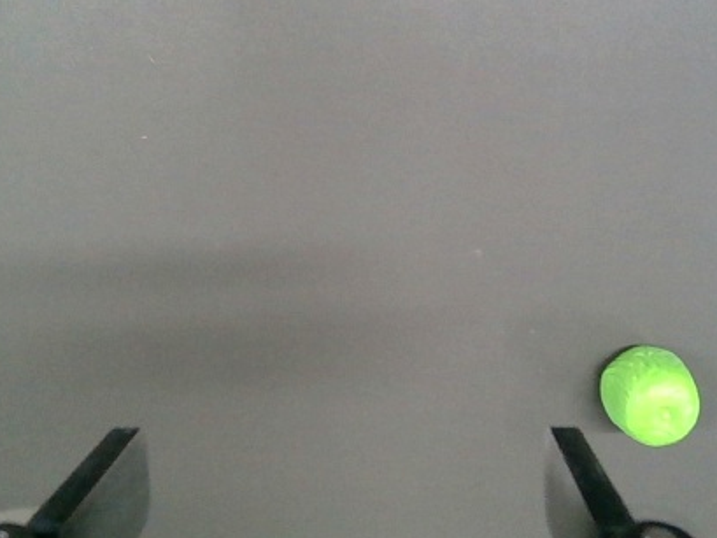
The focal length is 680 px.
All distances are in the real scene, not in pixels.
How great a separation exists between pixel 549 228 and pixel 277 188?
0.23m

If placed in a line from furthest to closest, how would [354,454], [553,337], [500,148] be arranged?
[354,454] → [553,337] → [500,148]

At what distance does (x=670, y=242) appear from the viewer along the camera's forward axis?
0.57 meters

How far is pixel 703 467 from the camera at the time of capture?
62.6cm

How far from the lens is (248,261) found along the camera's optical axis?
0.58 metres

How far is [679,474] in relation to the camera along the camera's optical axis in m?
0.63

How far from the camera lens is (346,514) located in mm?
651

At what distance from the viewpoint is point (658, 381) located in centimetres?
53.7

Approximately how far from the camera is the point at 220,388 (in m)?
0.62

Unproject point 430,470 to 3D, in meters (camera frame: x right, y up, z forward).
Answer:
(0.066, -0.183, 0.635)

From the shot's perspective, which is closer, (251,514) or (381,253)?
(381,253)

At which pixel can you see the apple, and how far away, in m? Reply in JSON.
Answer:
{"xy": [651, 396], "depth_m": 0.535}

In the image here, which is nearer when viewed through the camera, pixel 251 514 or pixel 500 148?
pixel 500 148

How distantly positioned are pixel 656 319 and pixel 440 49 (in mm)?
298

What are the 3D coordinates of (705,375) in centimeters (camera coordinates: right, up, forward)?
(30.8, -9.5, 60.0)

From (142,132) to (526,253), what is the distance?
0.34 m

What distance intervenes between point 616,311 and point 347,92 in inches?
11.67

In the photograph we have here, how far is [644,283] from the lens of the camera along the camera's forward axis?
57.7 cm
